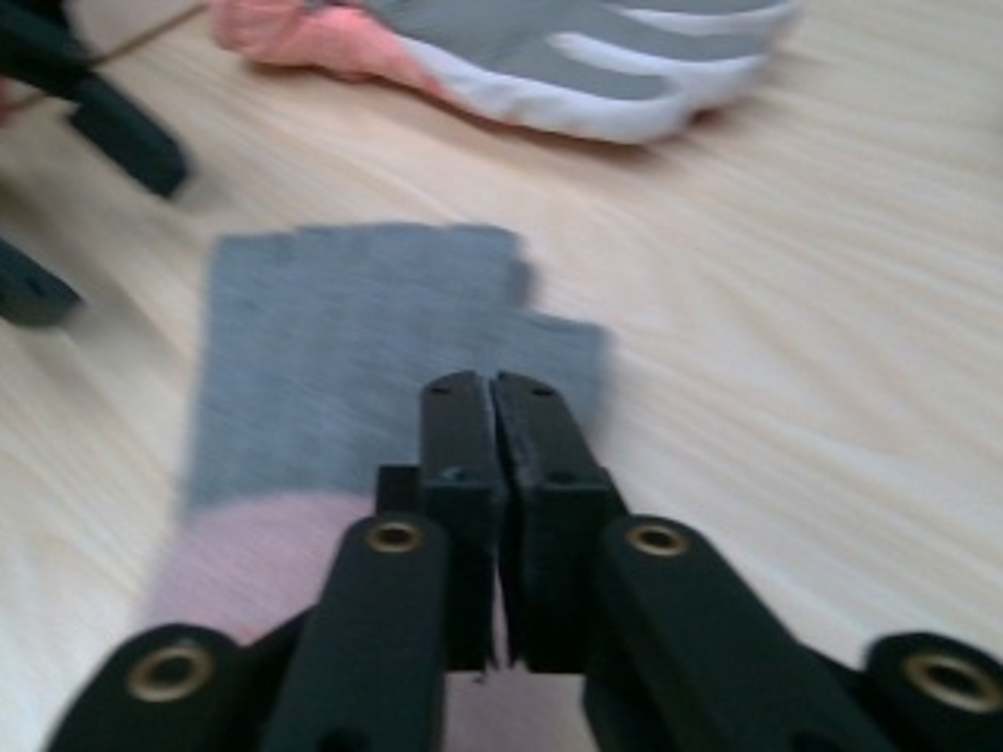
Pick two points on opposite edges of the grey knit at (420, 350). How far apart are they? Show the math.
Actual size ≈ 11.5 cm
Endpoints: (203, 371), (602, 333)
Size in pixels = √((602 - 203)² + (371 - 333)²) = 401 px
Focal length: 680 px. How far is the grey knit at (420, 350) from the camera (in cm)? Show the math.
Distance = focal length · actual size / size in pixels = 680 · 11.5 / 401 = 19.5 cm
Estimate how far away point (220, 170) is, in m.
0.26
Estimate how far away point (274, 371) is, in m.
0.20
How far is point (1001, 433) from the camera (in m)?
0.17
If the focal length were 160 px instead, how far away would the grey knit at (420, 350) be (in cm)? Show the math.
Distance = focal length · actual size / size in pixels = 160 · 11.5 / 401 = 4.6 cm
